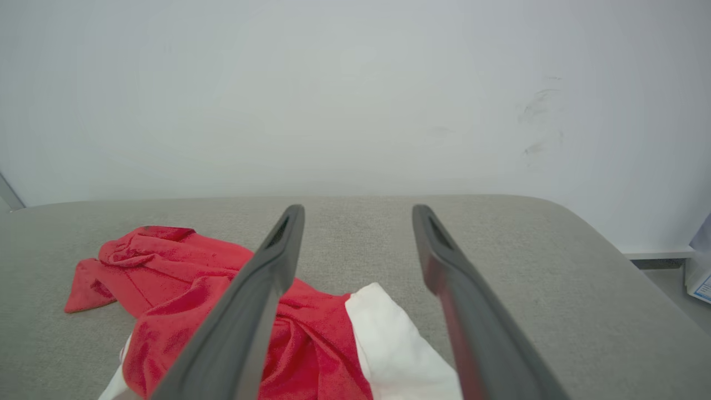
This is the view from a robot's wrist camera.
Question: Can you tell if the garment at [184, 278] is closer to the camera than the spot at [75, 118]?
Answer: yes

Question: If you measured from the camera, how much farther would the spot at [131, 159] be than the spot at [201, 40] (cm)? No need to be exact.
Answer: Estimated 13 centimetres.

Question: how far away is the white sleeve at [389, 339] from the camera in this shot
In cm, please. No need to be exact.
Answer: That's 18 centimetres.

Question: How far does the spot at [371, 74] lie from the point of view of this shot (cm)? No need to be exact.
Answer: 52 centimetres or so.

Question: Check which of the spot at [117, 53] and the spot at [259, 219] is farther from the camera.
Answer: Looks like the spot at [117, 53].

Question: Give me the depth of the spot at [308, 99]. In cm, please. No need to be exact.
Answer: Maybe 55 centimetres.

